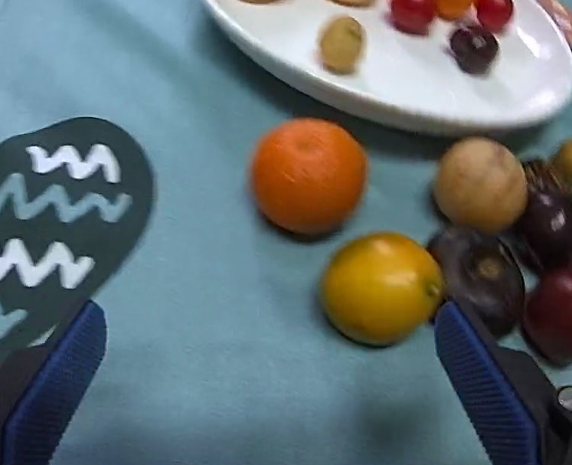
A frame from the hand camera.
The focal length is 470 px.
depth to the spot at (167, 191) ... 0.187 meters.
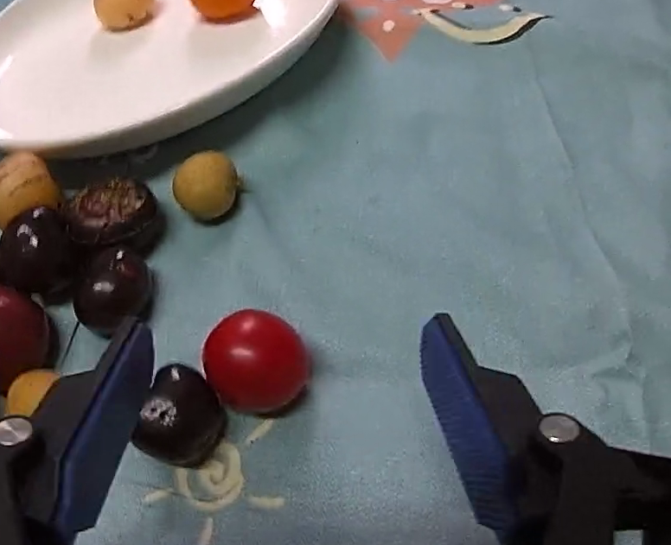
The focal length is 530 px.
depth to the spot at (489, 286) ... 0.184 meters.
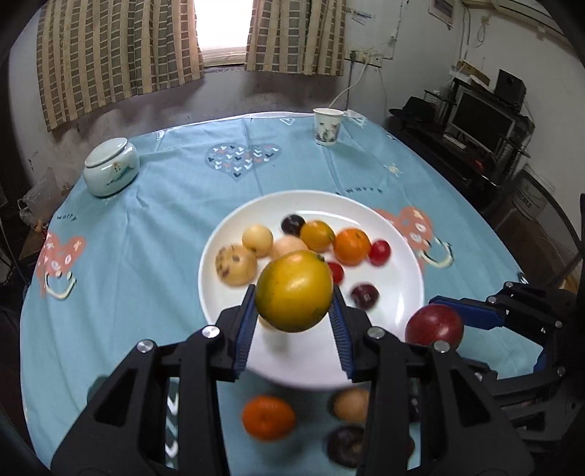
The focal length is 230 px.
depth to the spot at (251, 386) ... 0.176 meters.
